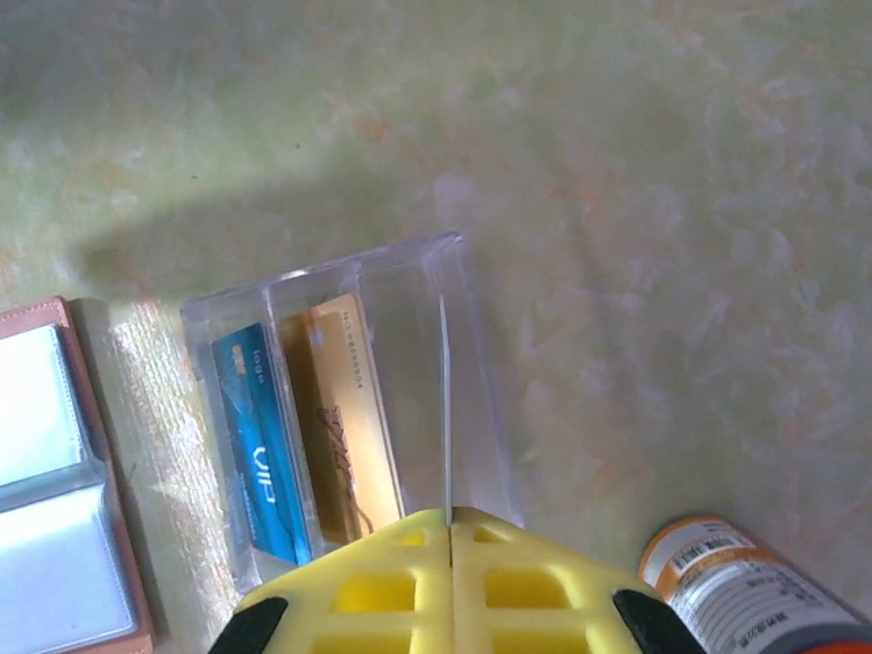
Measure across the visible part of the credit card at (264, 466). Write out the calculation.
True size ≈ 8.4 cm
Edge pixels: (235, 332), (285, 558)
Apparent size = √((285 - 235)² + (558 - 332)²) = 231 px
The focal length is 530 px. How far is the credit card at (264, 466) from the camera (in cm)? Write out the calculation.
Depth = focal length · true size / apparent size = 530 · 8.4 / 231 = 19.3 cm
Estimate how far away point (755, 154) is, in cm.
21.4
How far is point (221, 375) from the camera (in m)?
0.213
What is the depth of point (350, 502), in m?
0.182
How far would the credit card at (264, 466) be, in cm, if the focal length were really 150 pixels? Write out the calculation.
Depth = focal length · true size / apparent size = 150 · 8.4 / 231 = 5.5 cm
